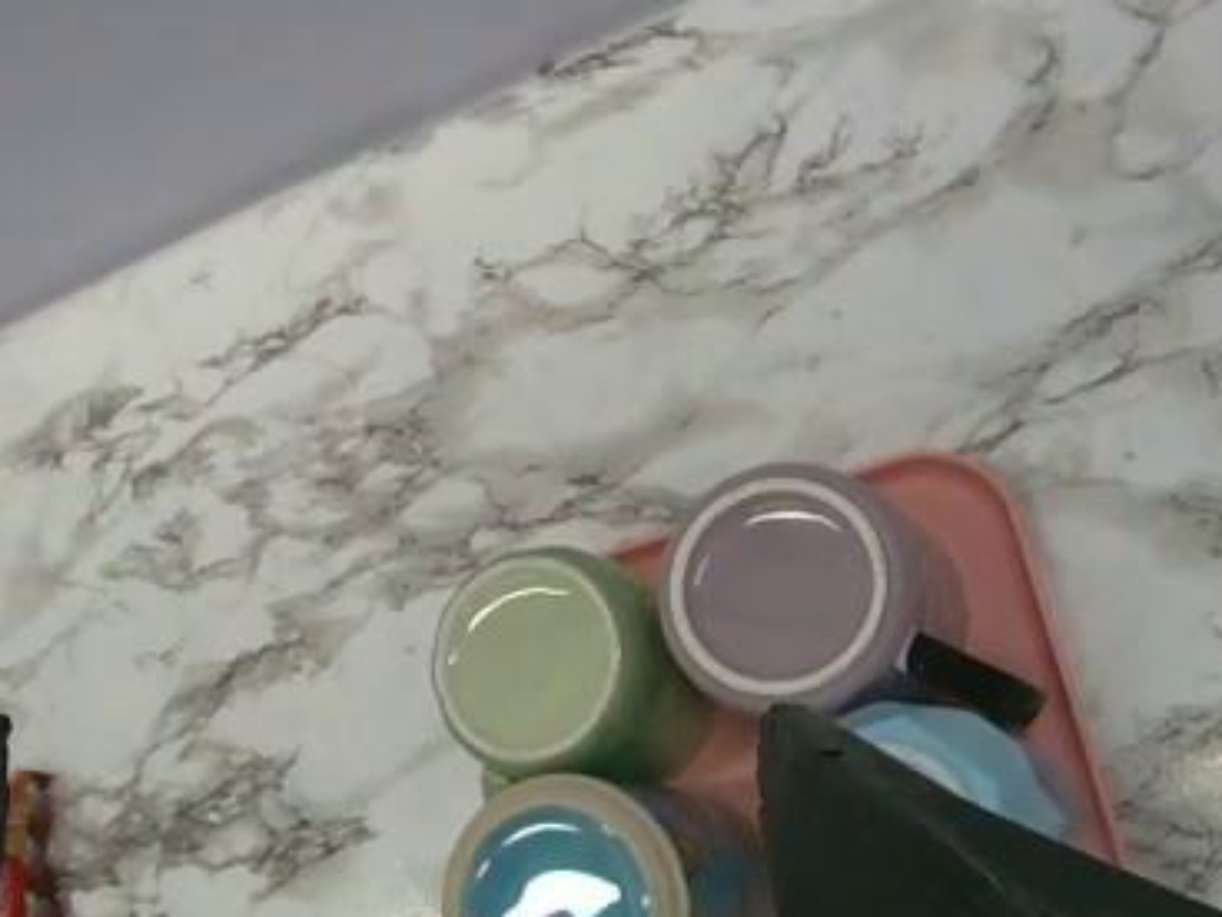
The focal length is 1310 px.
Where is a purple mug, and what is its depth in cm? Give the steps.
Location: (795, 589)
Opposite edges: (671, 646), (918, 532)
Apparent size = sqrt((918 - 671)**2 + (646 - 532)**2) = 272 px
True size ~ 8.5 cm
Depth = focal length * true size / apparent size = 1310 * 8.5 / 272 = 40.9 cm
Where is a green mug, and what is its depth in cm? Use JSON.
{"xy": [562, 662], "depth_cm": 44.5}
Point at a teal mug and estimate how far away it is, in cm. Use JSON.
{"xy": [562, 908], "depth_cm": 39.9}
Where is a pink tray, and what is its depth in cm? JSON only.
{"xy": [1004, 503], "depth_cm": 46.0}
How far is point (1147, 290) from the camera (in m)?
0.458
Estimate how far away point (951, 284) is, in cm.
49.3
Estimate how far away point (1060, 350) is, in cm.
46.9
